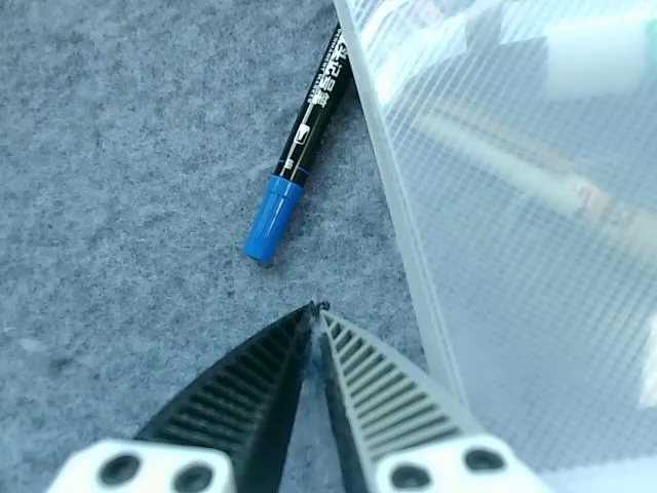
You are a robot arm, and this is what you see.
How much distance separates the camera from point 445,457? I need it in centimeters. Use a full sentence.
From where the picture was taken, point 445,457 is about 7.6 cm away.
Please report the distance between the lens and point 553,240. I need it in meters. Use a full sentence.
Point 553,240 lies at roughly 0.142 m from the camera.
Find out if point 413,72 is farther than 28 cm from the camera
No.
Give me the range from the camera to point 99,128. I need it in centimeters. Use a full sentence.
Point 99,128 has a depth from the camera of 17.0 cm.
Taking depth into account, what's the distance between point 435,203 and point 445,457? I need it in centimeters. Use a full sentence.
The distance of point 435,203 from point 445,457 is about 8.8 cm.
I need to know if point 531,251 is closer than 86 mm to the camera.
No.
